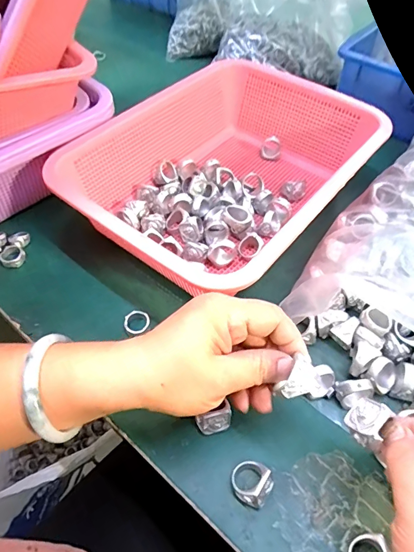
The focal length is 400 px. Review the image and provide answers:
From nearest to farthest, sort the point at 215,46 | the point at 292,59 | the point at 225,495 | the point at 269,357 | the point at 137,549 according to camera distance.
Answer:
1. the point at 269,357
2. the point at 225,495
3. the point at 137,549
4. the point at 292,59
5. the point at 215,46

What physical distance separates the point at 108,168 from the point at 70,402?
253 mm

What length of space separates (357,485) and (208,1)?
705mm

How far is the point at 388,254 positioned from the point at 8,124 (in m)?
0.35

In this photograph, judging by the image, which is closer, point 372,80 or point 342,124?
point 342,124

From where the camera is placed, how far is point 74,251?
413 millimetres

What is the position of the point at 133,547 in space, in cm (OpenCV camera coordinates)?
(-7.4, 27.4, 40.7)

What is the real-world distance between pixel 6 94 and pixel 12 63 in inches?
1.24

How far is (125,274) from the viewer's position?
1.273ft

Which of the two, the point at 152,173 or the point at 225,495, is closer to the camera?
the point at 225,495

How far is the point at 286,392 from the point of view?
0.774ft

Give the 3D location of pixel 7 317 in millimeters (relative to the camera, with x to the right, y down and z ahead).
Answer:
(-176, 37, 356)

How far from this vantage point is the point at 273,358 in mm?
248

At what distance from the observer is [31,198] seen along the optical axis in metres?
0.43

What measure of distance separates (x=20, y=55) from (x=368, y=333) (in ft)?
1.21

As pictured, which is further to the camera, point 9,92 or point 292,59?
point 292,59

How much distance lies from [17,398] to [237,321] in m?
0.14

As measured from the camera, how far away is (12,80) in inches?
12.91

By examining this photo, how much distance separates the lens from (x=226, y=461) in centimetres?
28.7

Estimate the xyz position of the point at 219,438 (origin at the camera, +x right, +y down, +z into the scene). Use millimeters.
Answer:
(10, 120, 298)

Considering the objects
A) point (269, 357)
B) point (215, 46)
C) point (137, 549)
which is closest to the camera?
point (269, 357)

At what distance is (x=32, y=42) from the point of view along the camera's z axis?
339 millimetres

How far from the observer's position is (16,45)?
326 mm
